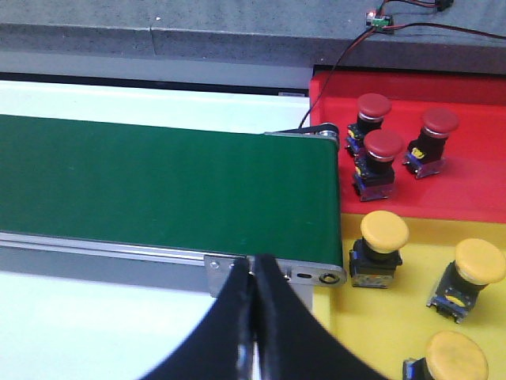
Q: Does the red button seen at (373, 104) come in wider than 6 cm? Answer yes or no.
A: no
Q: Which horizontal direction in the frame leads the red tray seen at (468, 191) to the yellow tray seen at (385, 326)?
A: left
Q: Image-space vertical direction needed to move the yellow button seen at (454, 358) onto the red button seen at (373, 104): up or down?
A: up
